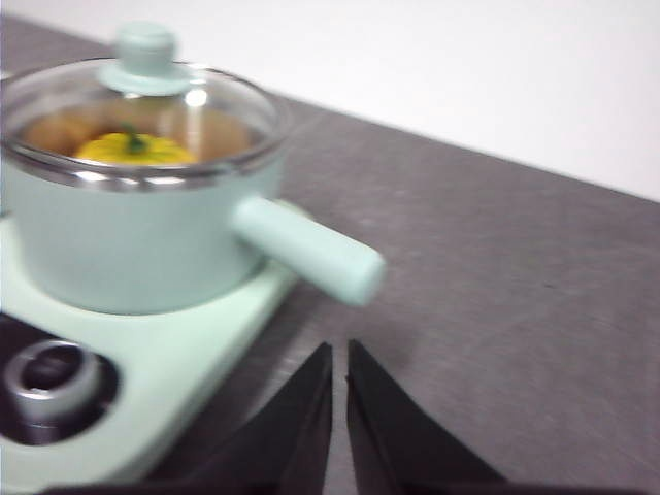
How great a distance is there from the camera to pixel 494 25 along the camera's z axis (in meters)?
0.61

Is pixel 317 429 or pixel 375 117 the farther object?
pixel 375 117

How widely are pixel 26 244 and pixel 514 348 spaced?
338 mm

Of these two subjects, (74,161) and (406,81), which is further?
(406,81)

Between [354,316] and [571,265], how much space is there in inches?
10.08

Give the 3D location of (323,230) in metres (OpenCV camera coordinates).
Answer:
(-0.008, -0.008, 0.238)

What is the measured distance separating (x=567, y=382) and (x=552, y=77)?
437 mm

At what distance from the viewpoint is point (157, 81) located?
0.25 meters

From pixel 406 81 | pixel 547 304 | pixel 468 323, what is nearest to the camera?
pixel 468 323

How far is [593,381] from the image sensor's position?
353 millimetres

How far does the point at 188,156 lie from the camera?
1.040 ft

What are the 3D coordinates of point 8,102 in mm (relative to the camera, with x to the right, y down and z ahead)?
(-184, -80, 259)

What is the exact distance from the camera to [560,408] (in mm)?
327

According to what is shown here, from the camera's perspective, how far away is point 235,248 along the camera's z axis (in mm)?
263

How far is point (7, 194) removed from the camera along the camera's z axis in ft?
0.78

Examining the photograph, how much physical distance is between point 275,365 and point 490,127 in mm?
515

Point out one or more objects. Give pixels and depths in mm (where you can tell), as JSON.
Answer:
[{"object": "lid", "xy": [143, 104]}, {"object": "pumpkin", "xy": [135, 150], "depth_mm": 304}, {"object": "steamer", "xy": [135, 227], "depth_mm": 226}]

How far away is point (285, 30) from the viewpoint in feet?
2.32
